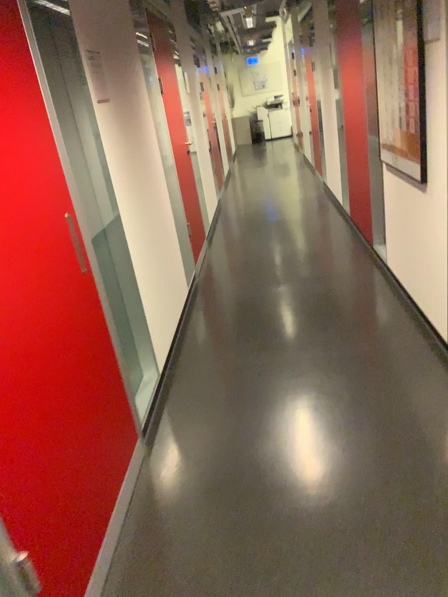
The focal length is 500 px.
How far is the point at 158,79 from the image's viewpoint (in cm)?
389

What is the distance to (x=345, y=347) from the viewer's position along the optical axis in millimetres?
2830

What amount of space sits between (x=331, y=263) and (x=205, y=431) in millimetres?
2268

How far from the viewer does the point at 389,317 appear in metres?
3.09

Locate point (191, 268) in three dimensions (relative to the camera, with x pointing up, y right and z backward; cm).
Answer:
(21, -28, -437)

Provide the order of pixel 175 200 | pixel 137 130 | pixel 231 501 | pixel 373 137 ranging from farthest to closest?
pixel 175 200, pixel 373 137, pixel 137 130, pixel 231 501

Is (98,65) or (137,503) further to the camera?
(98,65)

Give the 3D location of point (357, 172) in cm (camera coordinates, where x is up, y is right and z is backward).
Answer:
(103, 115, -428)

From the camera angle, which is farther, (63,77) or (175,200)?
(175,200)

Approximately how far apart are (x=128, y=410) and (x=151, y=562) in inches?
25.0

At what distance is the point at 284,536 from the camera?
5.60 ft

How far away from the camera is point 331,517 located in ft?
5.75

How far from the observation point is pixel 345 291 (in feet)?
11.7

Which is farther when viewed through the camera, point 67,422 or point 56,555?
point 67,422

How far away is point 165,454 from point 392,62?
2339 millimetres

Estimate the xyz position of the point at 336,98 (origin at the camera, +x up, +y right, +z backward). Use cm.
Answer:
(184, 107, -472)

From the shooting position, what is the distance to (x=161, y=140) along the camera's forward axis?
3.63m

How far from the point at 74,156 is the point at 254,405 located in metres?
1.43

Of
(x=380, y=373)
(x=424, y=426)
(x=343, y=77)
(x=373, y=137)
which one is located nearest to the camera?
(x=424, y=426)

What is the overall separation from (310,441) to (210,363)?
91 cm

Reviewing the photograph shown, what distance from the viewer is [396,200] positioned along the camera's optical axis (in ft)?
9.90

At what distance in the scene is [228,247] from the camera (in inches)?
196

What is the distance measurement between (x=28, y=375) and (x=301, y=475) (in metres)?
1.15
